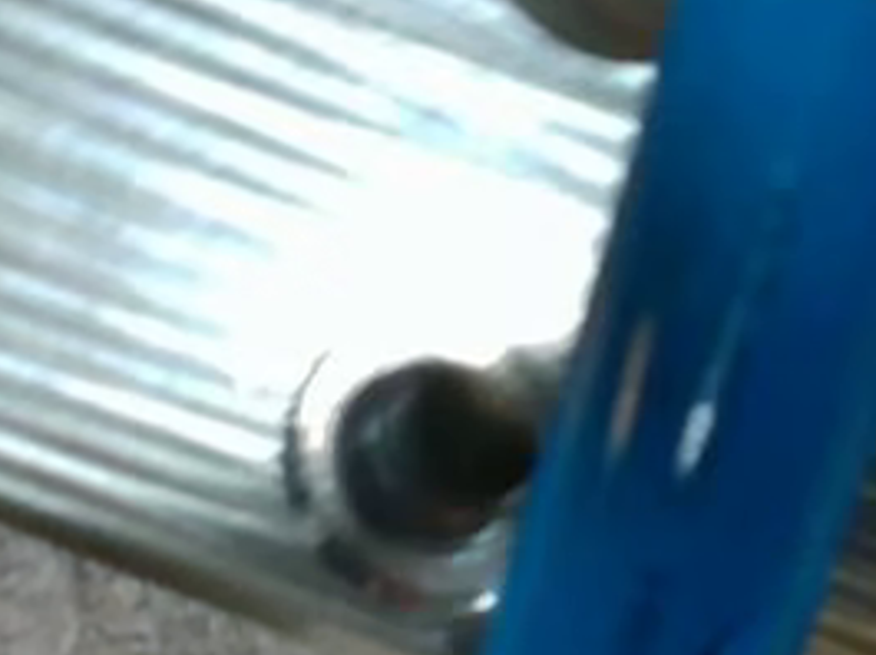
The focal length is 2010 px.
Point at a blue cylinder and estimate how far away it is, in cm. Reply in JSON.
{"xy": [818, 114], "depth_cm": 10.4}
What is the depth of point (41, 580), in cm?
19.7
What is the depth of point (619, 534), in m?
0.112
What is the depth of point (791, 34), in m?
0.104
